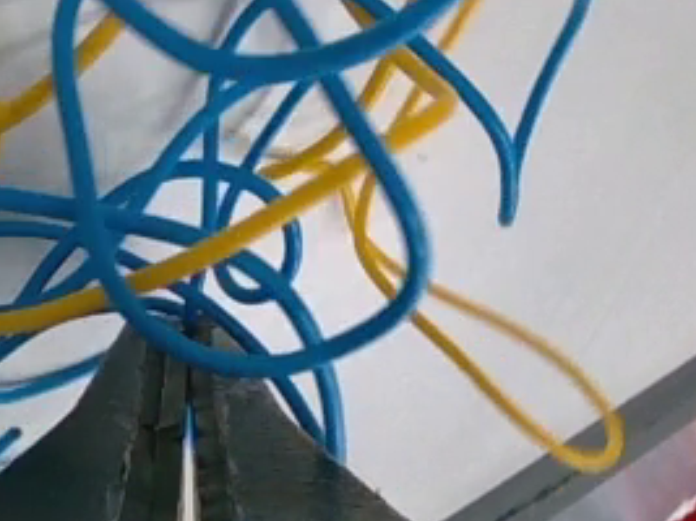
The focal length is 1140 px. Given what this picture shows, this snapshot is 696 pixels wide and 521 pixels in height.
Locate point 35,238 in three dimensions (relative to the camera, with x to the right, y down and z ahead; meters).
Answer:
(-0.041, -0.003, 0.141)

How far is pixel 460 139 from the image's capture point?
19.6 centimetres

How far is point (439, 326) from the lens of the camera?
0.853ft

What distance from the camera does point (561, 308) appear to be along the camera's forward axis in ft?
1.030

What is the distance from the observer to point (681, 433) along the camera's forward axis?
68.4cm

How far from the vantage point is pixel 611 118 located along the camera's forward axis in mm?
234

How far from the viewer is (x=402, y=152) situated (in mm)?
186

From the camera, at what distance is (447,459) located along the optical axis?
360mm

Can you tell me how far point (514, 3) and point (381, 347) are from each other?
94mm

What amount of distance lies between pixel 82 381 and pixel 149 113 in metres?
0.056

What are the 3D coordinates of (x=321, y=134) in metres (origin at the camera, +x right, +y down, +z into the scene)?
(-0.005, -0.019, 0.166)

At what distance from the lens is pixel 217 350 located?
122mm

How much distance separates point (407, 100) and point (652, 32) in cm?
6.7

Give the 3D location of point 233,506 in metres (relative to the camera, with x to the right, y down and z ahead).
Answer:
(-0.009, 0.018, 0.083)

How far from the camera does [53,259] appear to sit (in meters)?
0.144

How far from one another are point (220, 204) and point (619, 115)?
109mm

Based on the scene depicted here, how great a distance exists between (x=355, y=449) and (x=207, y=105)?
0.542ft
